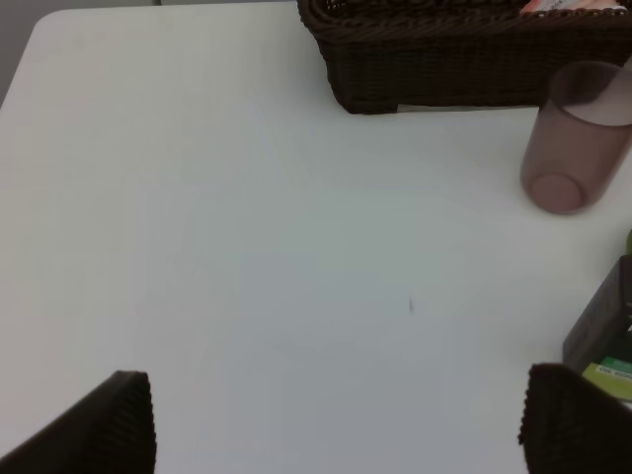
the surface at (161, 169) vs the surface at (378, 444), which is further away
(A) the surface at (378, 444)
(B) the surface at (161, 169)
(B)
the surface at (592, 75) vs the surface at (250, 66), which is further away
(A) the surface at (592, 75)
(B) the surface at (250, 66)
(B)
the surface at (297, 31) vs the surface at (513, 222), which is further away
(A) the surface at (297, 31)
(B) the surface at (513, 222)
(A)
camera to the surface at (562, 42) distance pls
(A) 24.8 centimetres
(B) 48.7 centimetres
(B)
